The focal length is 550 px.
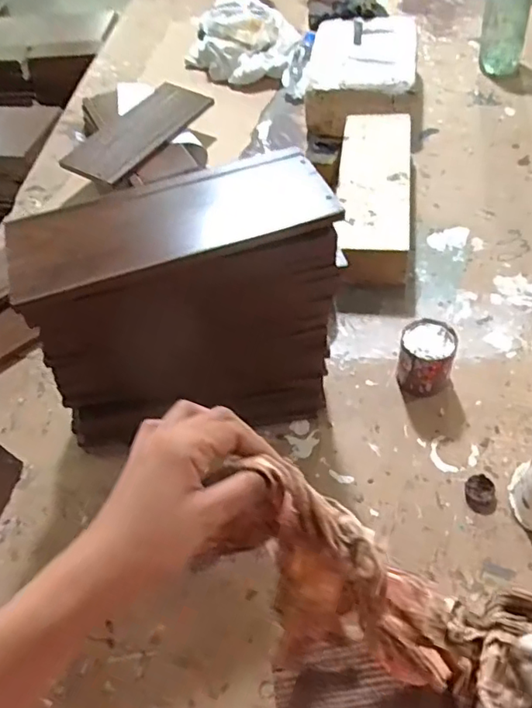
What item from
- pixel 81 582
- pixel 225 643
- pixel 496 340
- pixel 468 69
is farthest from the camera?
pixel 468 69

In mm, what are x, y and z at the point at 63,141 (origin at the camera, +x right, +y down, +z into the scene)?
(-395, -414, 1074)

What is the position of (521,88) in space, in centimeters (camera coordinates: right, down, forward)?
(51.8, -53.8, 111.8)

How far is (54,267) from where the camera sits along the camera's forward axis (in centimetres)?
46.9

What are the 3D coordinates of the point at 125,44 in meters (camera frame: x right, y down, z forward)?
(-0.327, -0.720, 1.282)

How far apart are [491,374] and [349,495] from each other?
25.1 cm

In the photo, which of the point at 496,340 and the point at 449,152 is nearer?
the point at 496,340

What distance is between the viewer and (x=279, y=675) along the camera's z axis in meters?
0.45

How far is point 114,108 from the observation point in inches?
40.79

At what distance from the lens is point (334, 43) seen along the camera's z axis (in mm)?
1095

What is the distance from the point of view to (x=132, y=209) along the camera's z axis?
55.2cm

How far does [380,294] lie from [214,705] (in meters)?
0.55

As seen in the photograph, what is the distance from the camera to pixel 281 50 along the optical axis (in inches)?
48.73

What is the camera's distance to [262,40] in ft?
3.86

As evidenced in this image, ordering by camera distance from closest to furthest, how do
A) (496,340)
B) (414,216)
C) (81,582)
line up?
(81,582), (496,340), (414,216)

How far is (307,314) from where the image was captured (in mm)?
583

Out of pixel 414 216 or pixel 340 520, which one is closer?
pixel 340 520

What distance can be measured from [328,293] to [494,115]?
728 millimetres

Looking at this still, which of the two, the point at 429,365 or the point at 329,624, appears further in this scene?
the point at 429,365

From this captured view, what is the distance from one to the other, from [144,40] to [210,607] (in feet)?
4.18

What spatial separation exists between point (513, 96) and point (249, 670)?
1.11 metres

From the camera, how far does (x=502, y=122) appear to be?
1040 mm

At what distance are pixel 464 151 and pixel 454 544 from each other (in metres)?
0.73
